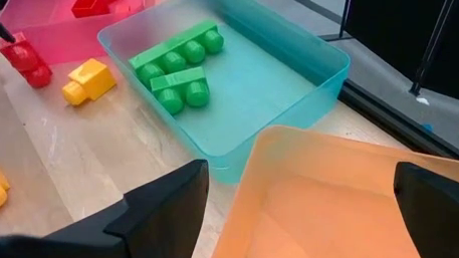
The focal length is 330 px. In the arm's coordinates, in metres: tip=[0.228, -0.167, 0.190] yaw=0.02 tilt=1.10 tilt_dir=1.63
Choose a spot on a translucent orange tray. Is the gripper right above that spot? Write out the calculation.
Translucent orange tray: pixel (314, 226)
Spot straight below the gripper: below the picture
Error right in the picture: about 0.011 m
Error up in the picture: about 0.066 m
Picture right, in the arm's axes = (cos(yaw), sin(yaw)) = (cos(0.02), sin(0.02)) = (1.000, 0.020)
Picture up, in the arm's axes = (-sin(yaw), cos(yaw)) = (-0.020, 1.000)
Move = error right * picture right + error up * picture up = 0.011 * (1.000, 0.020) + 0.066 * (-0.020, 1.000) = (0.010, 0.066) m
Target = tip + move = (0.228, -0.167) + (0.010, 0.066) = (0.238, -0.101) m
Length of the move = sqrt(0.010^2 + 0.066^2) = 0.067 m
Lined up (within 0.02 m)? 0.067 >= 0.02, so no
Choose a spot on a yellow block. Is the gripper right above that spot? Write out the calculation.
Yellow block: pixel (90, 82)
Spot straight below the gripper: below the picture
Error right in the picture: about -0.248 m
Error up in the picture: about 0.236 m
Picture right, in the arm's axes = (cos(yaw), sin(yaw)) = (cos(0.02), sin(0.02)) = (1.000, 0.020)
Picture up, in the arm's axes = (-sin(yaw), cos(yaw)) = (-0.020, 1.000)
Move = error right * picture right + error up * picture up = -0.248 * (1.000, 0.020) + 0.236 * (-0.020, 1.000) = (-0.253, 0.231) m
Target = tip + move = (0.228, -0.167) + (-0.253, 0.231) = (-0.025, 0.064) m
Length of the move = sqrt((-0.253)^2 + 0.231^2) = 0.343 m
Lined up (within 0.02 m)? 0.343 >= 0.02, so no
